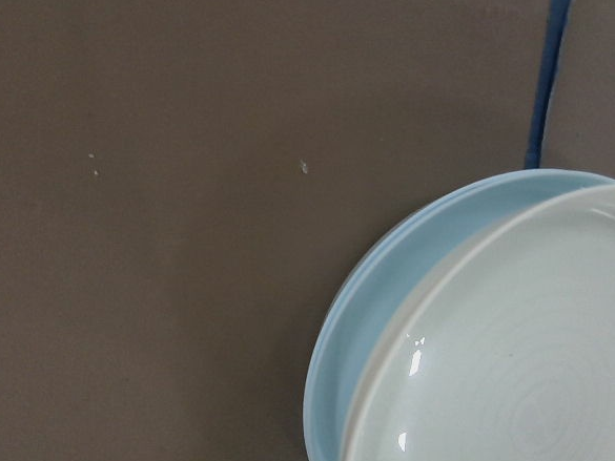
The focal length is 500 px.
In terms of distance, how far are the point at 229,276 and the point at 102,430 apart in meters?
0.080

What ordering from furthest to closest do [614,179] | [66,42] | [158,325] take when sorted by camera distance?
[614,179]
[158,325]
[66,42]

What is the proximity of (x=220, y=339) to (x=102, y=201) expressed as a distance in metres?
0.070

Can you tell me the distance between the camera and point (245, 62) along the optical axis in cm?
17.7

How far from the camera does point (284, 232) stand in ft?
0.638

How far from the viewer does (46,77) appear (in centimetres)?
16.3

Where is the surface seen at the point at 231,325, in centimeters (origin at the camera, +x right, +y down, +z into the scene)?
(-3.0, 3.8, 19.8)

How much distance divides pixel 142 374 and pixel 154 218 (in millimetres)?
63

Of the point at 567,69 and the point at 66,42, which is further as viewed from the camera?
the point at 567,69

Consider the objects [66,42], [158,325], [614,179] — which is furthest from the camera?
[614,179]

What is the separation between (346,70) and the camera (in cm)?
18.6

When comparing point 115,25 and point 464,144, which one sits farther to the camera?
point 464,144

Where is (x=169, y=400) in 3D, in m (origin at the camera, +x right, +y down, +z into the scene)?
(-0.056, 0.069, 0.199)

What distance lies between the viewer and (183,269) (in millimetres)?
188

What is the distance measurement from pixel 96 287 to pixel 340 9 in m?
0.135

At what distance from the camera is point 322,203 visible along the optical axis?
0.195 meters

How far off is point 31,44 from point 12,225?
6.0 cm

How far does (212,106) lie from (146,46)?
29mm

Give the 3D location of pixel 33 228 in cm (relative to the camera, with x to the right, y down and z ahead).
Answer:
(-9.6, -0.1, 17.2)

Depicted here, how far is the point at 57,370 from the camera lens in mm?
185

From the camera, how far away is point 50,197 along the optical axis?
0.172 metres

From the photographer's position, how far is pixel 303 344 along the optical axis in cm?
20.7
